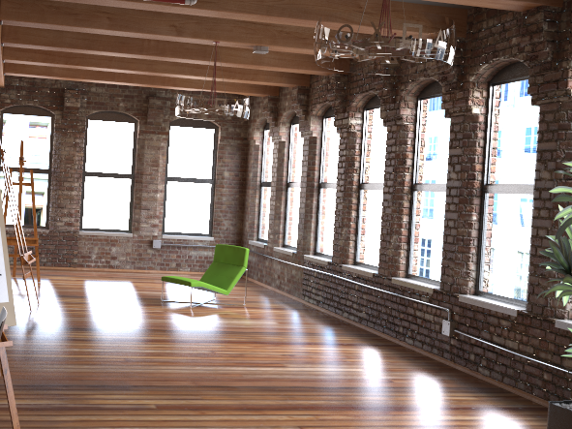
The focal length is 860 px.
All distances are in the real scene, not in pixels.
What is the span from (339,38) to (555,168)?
2.96 meters

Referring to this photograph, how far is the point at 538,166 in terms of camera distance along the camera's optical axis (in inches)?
283

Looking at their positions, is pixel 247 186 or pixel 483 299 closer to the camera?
pixel 483 299

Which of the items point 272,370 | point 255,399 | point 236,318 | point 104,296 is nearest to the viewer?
point 255,399

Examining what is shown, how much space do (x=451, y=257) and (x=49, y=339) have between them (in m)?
3.96

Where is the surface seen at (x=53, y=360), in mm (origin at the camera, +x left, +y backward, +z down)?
(1981, -7187, 1250)

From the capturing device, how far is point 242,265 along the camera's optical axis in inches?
455

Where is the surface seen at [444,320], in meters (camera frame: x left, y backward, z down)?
(-1.51, -8.41, 1.01)

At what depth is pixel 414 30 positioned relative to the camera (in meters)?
4.65

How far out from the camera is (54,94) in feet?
47.8

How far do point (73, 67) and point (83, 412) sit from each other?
7.03 meters

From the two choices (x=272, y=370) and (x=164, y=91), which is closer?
(x=272, y=370)

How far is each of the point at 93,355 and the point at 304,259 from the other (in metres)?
5.34

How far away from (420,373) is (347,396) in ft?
4.46

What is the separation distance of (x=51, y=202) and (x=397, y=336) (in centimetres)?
762

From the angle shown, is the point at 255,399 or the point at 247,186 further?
the point at 247,186

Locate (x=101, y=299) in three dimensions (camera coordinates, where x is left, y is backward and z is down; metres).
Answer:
(2.45, -11.23, 1.13)

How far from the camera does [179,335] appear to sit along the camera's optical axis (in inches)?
351

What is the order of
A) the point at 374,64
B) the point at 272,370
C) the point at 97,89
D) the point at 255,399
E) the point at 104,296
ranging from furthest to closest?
the point at 97,89
the point at 104,296
the point at 272,370
the point at 255,399
the point at 374,64

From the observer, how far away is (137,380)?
6.72 m

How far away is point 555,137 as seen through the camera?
701cm

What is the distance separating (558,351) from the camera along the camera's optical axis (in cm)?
684

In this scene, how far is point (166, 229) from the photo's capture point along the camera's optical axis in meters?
15.5
